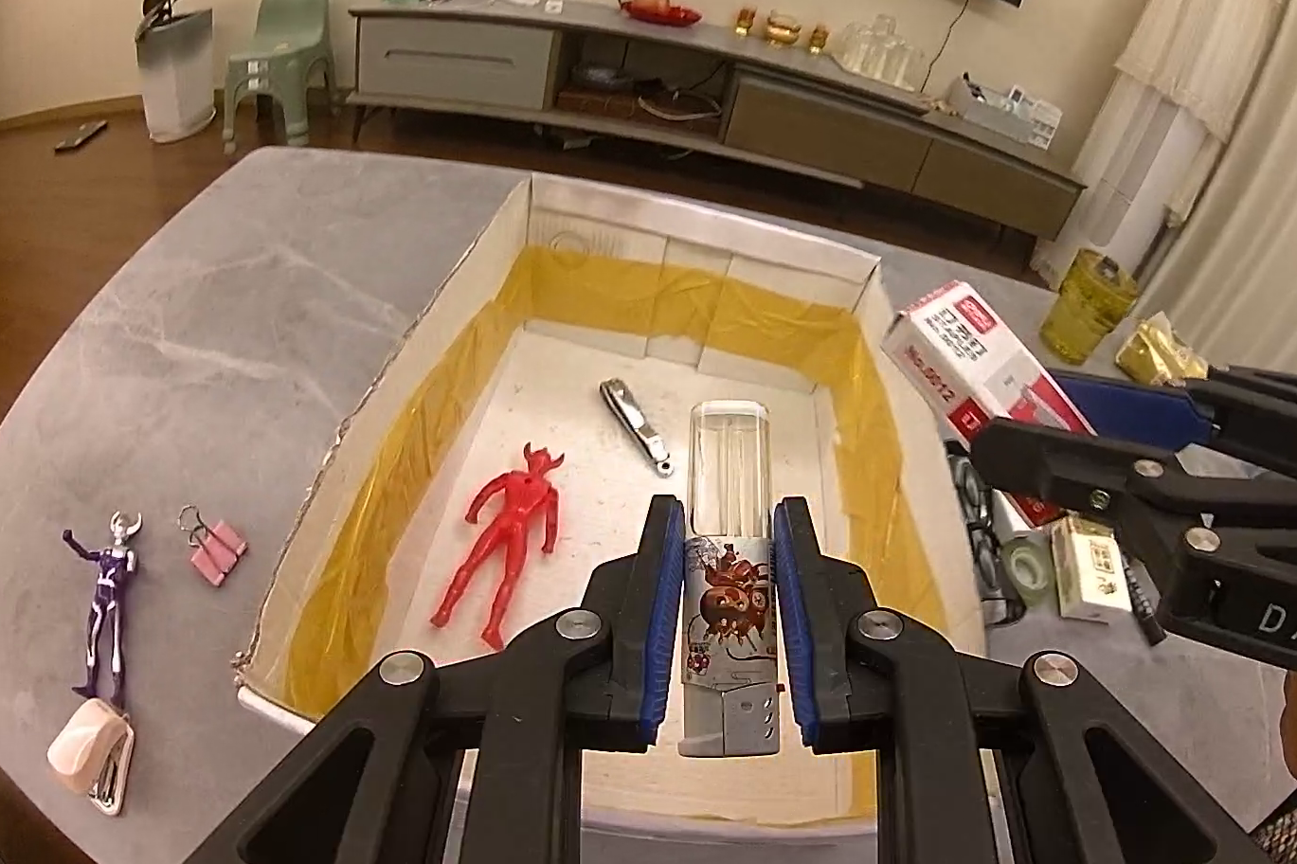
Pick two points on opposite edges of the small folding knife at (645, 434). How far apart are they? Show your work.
True span ≈ 7.2 cm
Opposite edges: (606, 380), (673, 471)
Span in the image = √((673 - 606)² + (471 - 380)²) = 113 px
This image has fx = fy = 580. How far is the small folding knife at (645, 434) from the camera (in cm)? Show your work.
Distance = focal length · true span / span in the image = 580 · 7.2 / 113 = 37.0 cm
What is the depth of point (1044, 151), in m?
1.771
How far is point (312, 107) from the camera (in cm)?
155.9
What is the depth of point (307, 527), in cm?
14.2
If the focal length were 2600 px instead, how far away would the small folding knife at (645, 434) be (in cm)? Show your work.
Distance = focal length · true span / span in the image = 2600 · 7.2 / 113 = 165.7 cm
